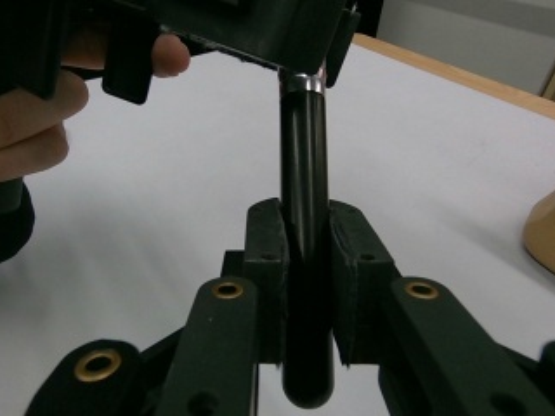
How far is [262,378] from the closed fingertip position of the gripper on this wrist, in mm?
106

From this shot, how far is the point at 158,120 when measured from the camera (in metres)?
0.377

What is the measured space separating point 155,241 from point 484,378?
23.1cm

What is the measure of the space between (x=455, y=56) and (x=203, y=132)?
4.692 ft

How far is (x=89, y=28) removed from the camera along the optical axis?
14.9 centimetres

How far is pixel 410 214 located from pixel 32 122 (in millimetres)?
236

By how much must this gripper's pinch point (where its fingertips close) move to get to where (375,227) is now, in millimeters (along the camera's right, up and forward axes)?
(62, -7, 152)

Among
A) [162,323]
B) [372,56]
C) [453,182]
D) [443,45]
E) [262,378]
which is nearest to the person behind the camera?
[262,378]

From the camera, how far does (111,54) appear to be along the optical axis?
0.483ft

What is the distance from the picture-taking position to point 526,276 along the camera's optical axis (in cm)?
23.4

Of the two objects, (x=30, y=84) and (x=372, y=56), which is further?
(x=372, y=56)

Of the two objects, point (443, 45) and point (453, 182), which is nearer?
point (453, 182)

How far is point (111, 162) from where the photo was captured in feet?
1.053

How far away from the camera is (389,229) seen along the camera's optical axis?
263mm

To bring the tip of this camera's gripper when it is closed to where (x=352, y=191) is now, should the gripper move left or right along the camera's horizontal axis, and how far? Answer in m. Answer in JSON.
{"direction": "right", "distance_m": 0.052}

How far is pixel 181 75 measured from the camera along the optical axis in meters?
0.463

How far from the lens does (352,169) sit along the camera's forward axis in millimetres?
317

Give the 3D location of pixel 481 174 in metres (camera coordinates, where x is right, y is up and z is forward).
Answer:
(0.168, 0.028, 0.313)

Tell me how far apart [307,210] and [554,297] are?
21.6 centimetres

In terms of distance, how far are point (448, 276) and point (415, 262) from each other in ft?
0.067

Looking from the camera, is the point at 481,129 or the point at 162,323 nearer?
the point at 162,323

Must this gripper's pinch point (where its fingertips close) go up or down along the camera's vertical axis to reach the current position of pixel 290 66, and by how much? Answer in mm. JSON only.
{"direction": "up", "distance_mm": 38}

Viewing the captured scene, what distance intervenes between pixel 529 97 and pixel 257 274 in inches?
20.75

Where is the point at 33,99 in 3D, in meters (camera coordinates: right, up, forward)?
(-0.092, 0.041, 0.138)

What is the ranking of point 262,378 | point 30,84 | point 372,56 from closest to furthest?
point 30,84 < point 262,378 < point 372,56

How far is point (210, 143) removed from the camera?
1.132 ft

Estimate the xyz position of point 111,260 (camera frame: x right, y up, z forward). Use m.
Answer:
(-0.106, -0.034, 0.238)
